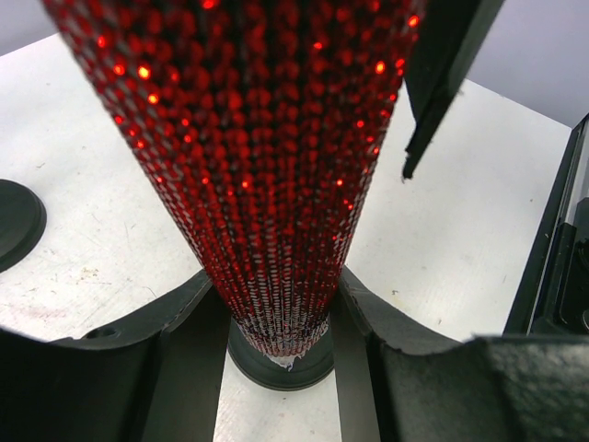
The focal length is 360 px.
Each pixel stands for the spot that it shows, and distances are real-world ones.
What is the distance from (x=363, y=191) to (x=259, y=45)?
3.9 centimetres

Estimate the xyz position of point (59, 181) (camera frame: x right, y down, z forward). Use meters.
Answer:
(-0.250, -0.046, 0.383)

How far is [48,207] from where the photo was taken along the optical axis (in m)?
0.365

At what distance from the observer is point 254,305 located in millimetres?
94

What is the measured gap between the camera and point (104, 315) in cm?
31.4

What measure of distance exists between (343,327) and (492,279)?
1.127 feet

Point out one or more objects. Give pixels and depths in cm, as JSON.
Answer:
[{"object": "glittery red microphone", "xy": [268, 166], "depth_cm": 5.8}]

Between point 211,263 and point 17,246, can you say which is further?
point 17,246

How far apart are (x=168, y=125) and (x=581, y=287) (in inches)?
18.39

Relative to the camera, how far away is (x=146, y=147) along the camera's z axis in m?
0.057

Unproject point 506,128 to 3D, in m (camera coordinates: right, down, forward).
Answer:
(0.313, -0.142, 0.525)

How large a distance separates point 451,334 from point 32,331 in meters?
0.372

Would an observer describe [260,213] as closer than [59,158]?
Yes

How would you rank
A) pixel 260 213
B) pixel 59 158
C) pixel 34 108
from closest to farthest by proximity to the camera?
pixel 260 213, pixel 59 158, pixel 34 108

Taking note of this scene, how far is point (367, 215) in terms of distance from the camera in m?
0.408

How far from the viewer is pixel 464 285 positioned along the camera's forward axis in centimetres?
37.3

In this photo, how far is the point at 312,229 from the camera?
0.238 ft

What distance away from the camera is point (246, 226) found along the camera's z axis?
0.069 meters
